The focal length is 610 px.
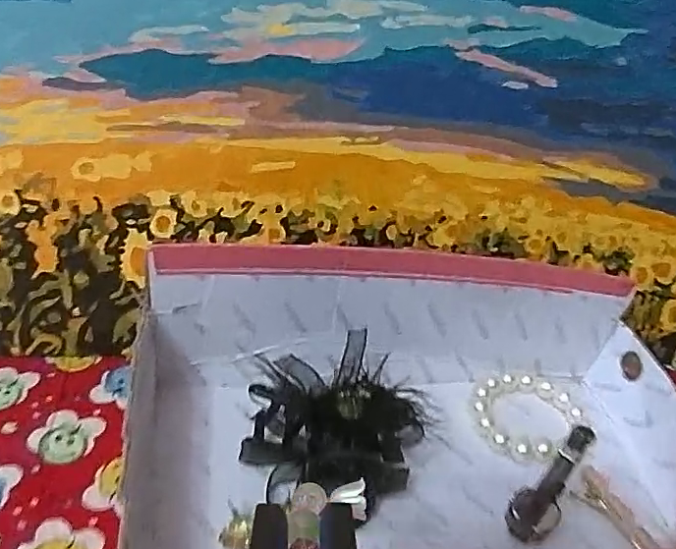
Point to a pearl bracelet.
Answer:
[527,412]

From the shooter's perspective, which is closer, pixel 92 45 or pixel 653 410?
pixel 92 45

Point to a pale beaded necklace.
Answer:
[306, 537]

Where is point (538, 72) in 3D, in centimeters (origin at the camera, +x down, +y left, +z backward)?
(-11.7, -11.3, -31.6)

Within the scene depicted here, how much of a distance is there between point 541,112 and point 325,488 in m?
0.237

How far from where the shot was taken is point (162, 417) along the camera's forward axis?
0.966ft

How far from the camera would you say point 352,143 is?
316 mm

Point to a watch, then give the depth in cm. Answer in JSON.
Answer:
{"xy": [551, 496], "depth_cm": 22.7}

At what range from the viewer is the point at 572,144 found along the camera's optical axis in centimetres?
33.7

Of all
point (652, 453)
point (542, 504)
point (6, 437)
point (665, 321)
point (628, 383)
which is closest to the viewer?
point (542, 504)

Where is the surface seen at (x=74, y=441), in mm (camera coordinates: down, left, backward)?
(81, 133, -274)

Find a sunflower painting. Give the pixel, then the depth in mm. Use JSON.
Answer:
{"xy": [360, 44], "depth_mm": 295}

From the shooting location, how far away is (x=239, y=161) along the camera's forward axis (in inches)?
12.16

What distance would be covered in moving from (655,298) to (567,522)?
0.661ft

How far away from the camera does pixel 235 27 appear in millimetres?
281

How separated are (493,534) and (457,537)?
0.75 inches

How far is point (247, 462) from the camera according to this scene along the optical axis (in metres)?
0.275

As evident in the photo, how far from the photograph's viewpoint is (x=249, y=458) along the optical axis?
272 millimetres

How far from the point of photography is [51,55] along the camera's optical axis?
0.875 feet

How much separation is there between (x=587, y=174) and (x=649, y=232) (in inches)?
2.78

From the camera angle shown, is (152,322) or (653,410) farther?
(653,410)
